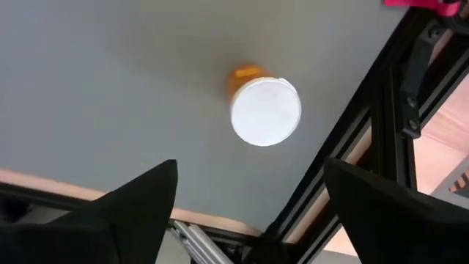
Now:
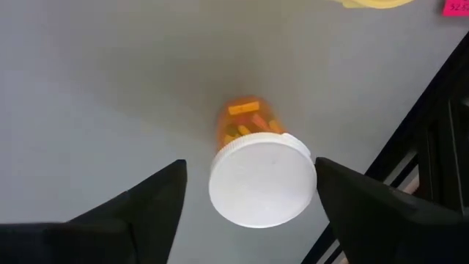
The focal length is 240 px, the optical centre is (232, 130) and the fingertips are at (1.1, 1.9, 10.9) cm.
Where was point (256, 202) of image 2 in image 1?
[263, 127]
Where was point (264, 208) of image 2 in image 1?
[268, 128]
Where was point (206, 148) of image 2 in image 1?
[218, 105]
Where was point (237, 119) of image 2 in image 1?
[242, 80]
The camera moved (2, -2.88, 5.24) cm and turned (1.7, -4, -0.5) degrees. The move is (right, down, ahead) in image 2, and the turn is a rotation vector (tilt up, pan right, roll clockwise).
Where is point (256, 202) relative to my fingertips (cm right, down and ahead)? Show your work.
In image 1: (263, 127)
Lens distortion: small
Without the rotation = (263, 127) rotated by (-1.7, 4, 0.5) degrees = (280, 134)
Disparity in y = 134 − 202 = -68 px
Pixels from centre = 134 − 130 = 4 px
Depth = (focal length × move down − pixels from centre × move ahead) / disparity = (240 × (-2.88) − 4 × 5.24) / (-68) = (-691.2 − 20.96) / (-68) = -712.16 / (-68) = 10.5 cm
Right of the camera = (x − centre x) × depth / focal length = (256 − 232) × 10.5 / 240 = 1.1 cm
Down from the camera = (y − centre y) × depth / focal length = (202 − 130) × 10.5 / 240 = 3.1 cm
From the fingertips = (right, down, depth) − fingertips = (1.1, 3.1, 10.5) − (1.1, 1.9, 10.9) = (0.0, 1.2, -0.4) cm
If I closed now, would that point be between the fingertips? maybe
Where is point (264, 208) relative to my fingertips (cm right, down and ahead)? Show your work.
In image 1: (268, 128)
Lens distortion: small
Without the rotation = (268, 128) rotated by (-1.7, 4, 0.5) degrees = (285, 136)
Disparity in y = 136 − 208 = -72 px
Pixels from centre = 136 − 130 = 6 px
Depth = (focal length × move down − pixels from centre × move ahead) / disparity = (240 × (-2.88) − 6 × 5.24) / (-72) = (-691.2 − 31.44) / (-72) = -722.64 / (-72) = 10.0 cm
Right of the camera = (x − centre x) × depth / focal length = (264 − 232) × 10.0 / 240 = 1.3 cm
Down from the camera = (y − centre y) × depth / focal length = (208 − 130) × 10.0 / 240 = 3.2 cm
From the fingertips = (right, down, depth) − fingertips = (1.3, 3.2, 10.0) − (1.1, 1.9, 10.9) = (0.2, 1.3, -0.9) cm
If I closed now, would that point be between the fingertips? maybe
